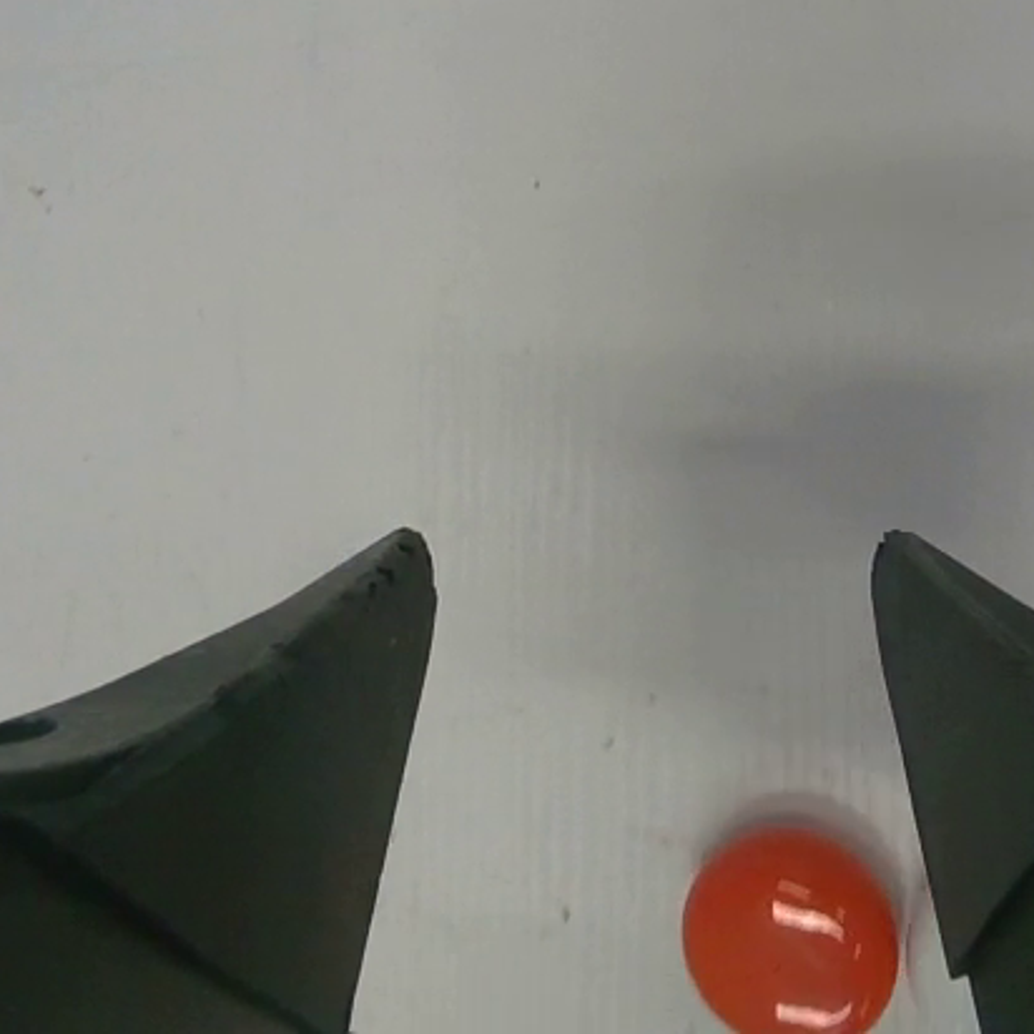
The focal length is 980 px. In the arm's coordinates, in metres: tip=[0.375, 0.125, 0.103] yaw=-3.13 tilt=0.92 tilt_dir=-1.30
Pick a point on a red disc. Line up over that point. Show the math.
Red disc: at (791, 944)
Spot straight below the gripper: (772, 512)
Error right in the picture ≈ 0.009 m
Error up in the picture ≈ -0.094 m
Picture right, in the arm's axes = (cos(yaw), sin(yaw)) = (cos(-3.13), sin(-3.13)) = (-1.000, -0.012)
Picture up, in the arm's axes = (-sin(yaw), cos(yaw)) = (0.012, -1.000)
Move = error right × picture right + error up × picture up = 0.009 × (-1.000, -0.012) + (-0.094) × (0.012, -1.000) = (-0.010, 0.094) m
Target = tip + move = (0.375, 0.125) + (-0.010, 0.094) = (0.365, 0.219) m
Distance to move = √((-0.010)² + 0.094²) = 0.095 m
Lined up before moving (within 0.02 m)? 0.095 ≥ 0.02, so no
